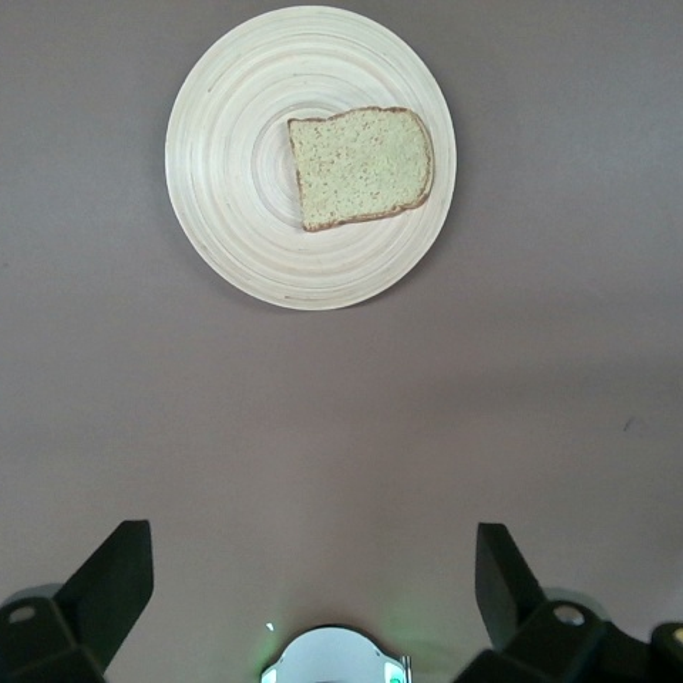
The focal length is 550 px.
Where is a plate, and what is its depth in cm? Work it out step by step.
Position in the image: (298, 63)
Endpoints: (165, 158), (456, 158)
Span in pixels = 456 − 165 = 291 px
True span ≈ 30.4 cm
Depth = focal length × true span ÷ span in pixels = 550 × 30.4 ÷ 291 = 57.5 cm
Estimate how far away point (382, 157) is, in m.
0.566
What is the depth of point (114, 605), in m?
0.127
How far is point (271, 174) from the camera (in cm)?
60.1
